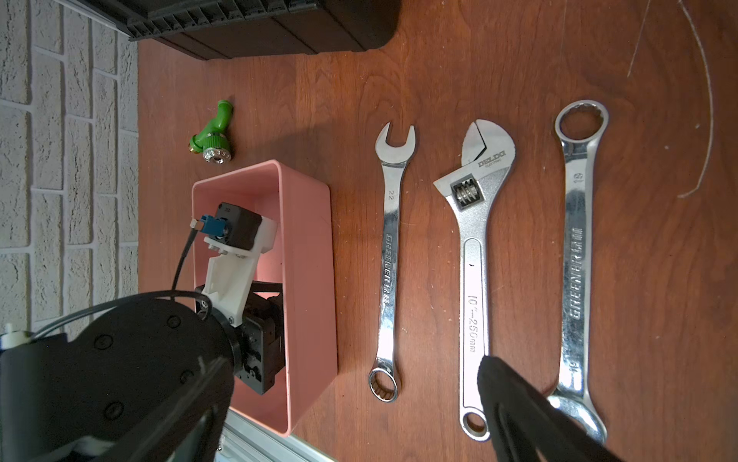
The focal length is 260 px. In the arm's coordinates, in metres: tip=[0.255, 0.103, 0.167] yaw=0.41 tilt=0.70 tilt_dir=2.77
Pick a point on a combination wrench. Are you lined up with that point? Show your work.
Combination wrench: pixel (570, 398)
Spot straight below the gripper: (452, 292)
Gap right in the picture ~ 0.081 m
Gap up in the picture ~ -0.059 m
Picture right, in the arm's axes = (cos(yaw), sin(yaw)) = (cos(0.41), sin(0.41)) = (0.917, 0.399)
Picture up, in the arm's axes = (-sin(yaw), cos(yaw)) = (-0.399, 0.917)
Move = gap right * picture right + gap up * picture up = 0.081 * (0.917, 0.399) + (-0.059) * (-0.399, 0.917) = (0.098, -0.022) m
New position = tip + move = (0.255, 0.103) + (0.098, -0.022) = (0.353, 0.081) m
Length of the move = sqrt(0.098**2 + (-0.022)**2) = 0.100 m
Lined up (within 0.02 m)? 0.100 >= 0.02, so no
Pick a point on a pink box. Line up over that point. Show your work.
Pink box: pixel (265, 188)
Spot straight below the gripper: (452, 292)
Gap right in the picture ~ -0.220 m
Gap up in the picture ~ 0.099 m
Picture right, in the arm's axes = (cos(yaw), sin(yaw)) = (cos(0.41), sin(0.41)) = (0.917, 0.399)
Picture up, in the arm's axes = (-sin(yaw), cos(yaw)) = (-0.399, 0.917)
Move = gap right * picture right + gap up * picture up = -0.220 * (0.917, 0.399) + 0.099 * (-0.399, 0.917) = (-0.241, 0.003) m
New position = tip + move = (0.255, 0.103) + (-0.241, 0.003) = (0.014, 0.106) m
Length of the move = sqrt((-0.241)**2 + 0.003**2) = 0.241 m
Already lined up (within 0.02 m)? 0.241 >= 0.02, so no
